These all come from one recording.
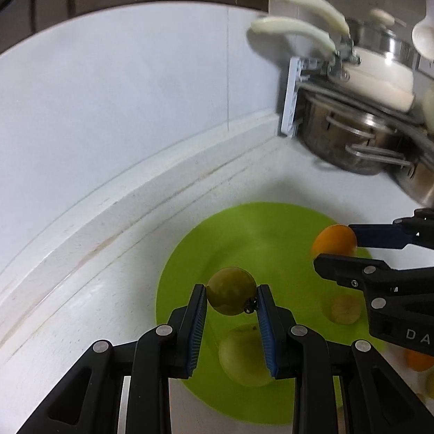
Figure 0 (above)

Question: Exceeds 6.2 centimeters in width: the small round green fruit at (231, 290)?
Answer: no

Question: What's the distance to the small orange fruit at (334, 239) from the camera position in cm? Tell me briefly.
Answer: It's roughly 13.9 centimeters from the lens.

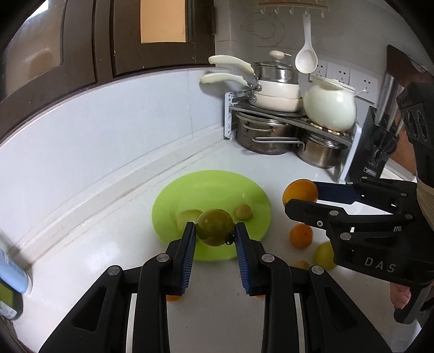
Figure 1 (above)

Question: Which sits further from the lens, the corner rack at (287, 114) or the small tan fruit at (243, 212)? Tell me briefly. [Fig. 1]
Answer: My answer is the corner rack.

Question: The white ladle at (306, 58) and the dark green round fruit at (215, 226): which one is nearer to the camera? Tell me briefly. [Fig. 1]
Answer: Pretty sure it's the dark green round fruit.

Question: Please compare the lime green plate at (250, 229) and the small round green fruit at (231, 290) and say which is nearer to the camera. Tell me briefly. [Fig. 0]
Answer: The small round green fruit sits closer.

